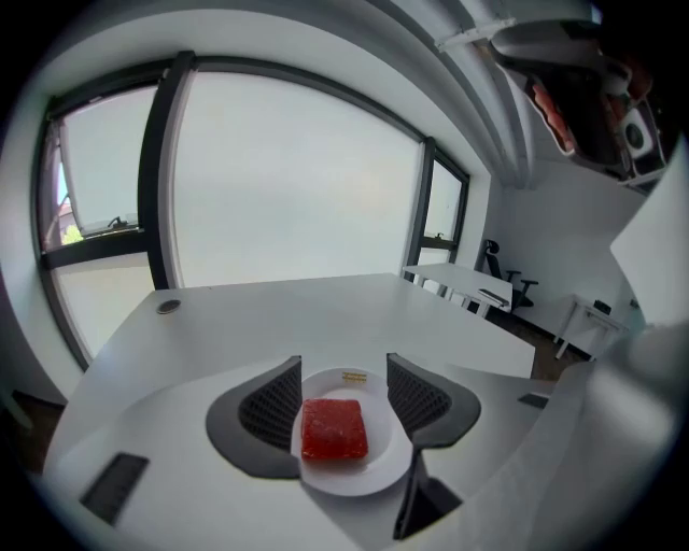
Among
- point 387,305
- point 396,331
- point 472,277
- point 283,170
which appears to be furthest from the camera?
point 472,277

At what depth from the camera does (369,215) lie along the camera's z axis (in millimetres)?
1029

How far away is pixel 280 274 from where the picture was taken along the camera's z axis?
0.861 metres

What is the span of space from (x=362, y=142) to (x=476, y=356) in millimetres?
1148

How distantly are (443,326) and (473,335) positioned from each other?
7.9 cm

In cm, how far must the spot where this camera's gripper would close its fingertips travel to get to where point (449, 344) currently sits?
29.4

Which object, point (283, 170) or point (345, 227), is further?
point (345, 227)

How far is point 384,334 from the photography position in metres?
0.322

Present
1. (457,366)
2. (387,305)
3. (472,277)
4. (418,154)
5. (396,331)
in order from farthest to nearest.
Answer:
(418,154) → (472,277) → (387,305) → (396,331) → (457,366)

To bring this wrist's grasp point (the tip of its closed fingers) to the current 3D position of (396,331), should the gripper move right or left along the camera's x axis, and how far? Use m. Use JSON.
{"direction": "right", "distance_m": 0.104}

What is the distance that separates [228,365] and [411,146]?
61.66 inches

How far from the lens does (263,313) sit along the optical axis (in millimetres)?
336

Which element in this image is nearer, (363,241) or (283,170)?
(283,170)

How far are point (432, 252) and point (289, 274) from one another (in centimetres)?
134.1

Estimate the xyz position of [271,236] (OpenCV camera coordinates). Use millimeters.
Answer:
(-369, -214, 771)

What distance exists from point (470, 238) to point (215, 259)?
2.297 m

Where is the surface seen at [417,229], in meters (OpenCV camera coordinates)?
(0.594, -0.399, 1.236)

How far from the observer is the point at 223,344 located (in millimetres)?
232

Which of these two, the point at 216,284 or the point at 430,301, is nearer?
the point at 430,301

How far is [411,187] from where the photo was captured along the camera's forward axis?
1.137 m

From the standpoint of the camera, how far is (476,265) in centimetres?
160.0

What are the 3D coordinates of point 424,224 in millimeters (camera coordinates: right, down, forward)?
(652, -440, 1209)

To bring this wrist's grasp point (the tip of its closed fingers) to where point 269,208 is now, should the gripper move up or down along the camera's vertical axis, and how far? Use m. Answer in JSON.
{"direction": "up", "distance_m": 0.398}

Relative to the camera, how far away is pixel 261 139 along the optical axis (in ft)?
1.877

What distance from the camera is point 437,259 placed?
157.8cm

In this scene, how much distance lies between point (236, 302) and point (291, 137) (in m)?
0.812

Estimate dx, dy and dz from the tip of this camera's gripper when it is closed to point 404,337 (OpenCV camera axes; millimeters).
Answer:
(116, 70, 205)
